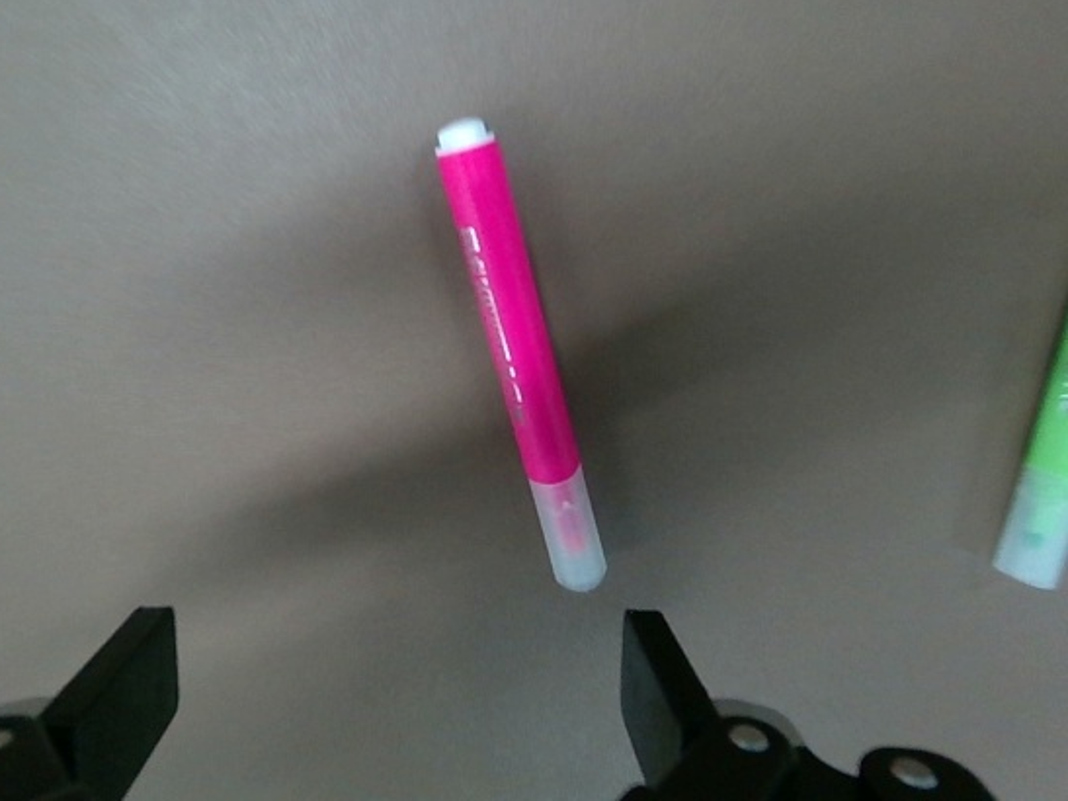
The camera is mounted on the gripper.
* **nearer to lens (the pink marker at x=471, y=165 / the lime-green marker at x=1031, y=555):** pink marker
* **the lime-green marker at x=1031, y=555 to the pink marker at x=471, y=165 straight line (centimeters):** 21.1
* **object width the pink marker at x=471, y=165 (centimeters):** 1.5
